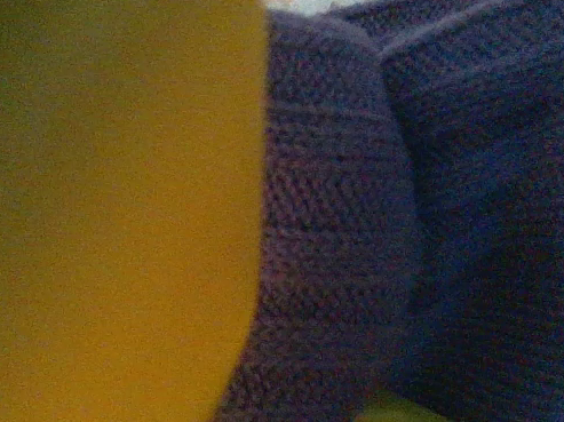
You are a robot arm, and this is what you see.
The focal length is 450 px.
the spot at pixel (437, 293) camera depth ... 8.2 centimetres
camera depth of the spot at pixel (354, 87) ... 6.1 centimetres
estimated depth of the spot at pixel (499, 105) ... 7.2 centimetres
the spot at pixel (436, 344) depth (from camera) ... 8.5 centimetres
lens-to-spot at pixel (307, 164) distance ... 5.7 centimetres
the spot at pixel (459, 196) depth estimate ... 7.8 centimetres
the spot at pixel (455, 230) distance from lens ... 7.9 centimetres
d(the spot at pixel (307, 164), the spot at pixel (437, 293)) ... 4.1 centimetres
